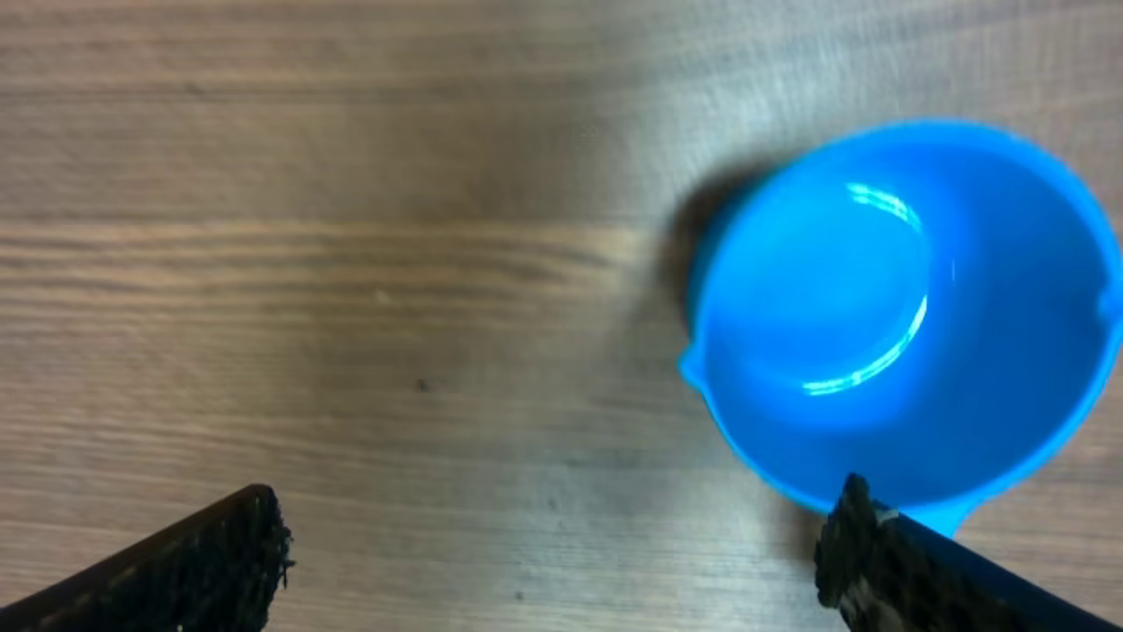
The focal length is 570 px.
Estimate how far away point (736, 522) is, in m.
0.19
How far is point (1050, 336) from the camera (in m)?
0.13
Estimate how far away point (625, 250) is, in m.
0.17
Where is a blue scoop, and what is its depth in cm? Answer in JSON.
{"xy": [904, 316], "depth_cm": 16.2}
